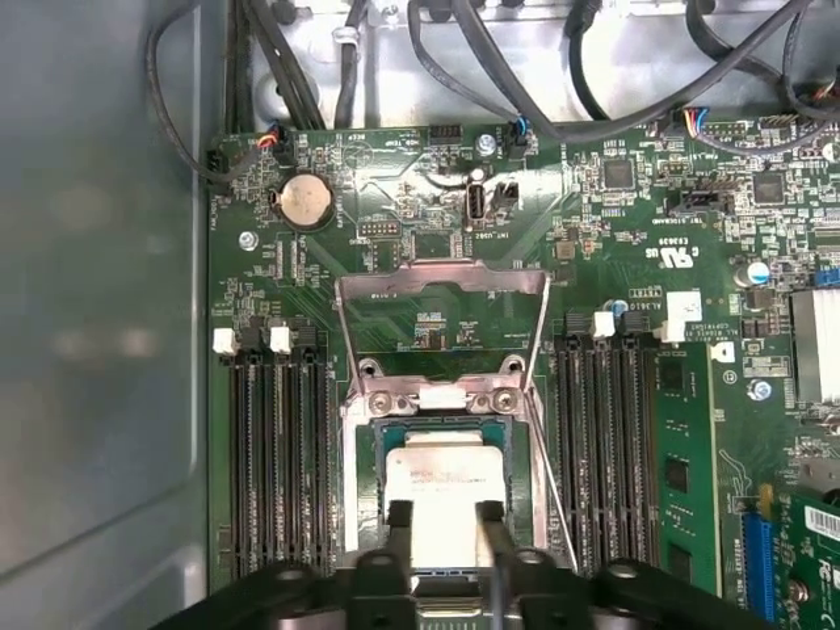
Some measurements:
chip in frame:
yes
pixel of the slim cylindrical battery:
no slim cylindrical battery in this image
pixel of the socket:
x=433, y=423
coin battery position in the image:
x=305, y=201
